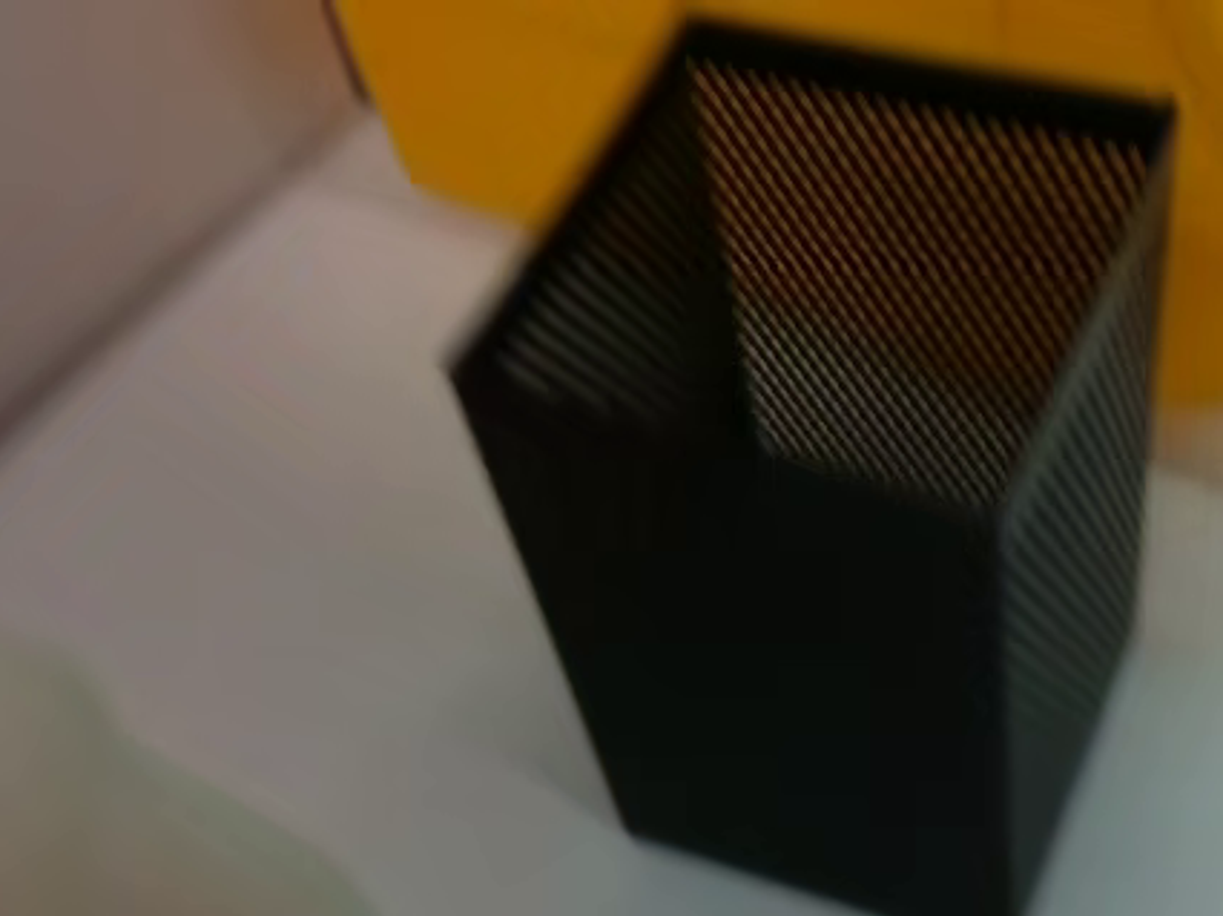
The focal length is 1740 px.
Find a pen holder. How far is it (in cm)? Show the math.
Position in the image: (808, 386)
Endpoints: (728, 861), (870, 58)
Apparent size = sqrt((870 - 728)**2 + (861 - 58)**2) = 815 px
Physical size ~ 12.7 cm
Depth = focal length * physical size / apparent size = 1740 * 12.7 / 815 = 27.1 cm
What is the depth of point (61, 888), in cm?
26.2
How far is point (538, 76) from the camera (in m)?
0.34
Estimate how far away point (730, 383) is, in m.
0.29
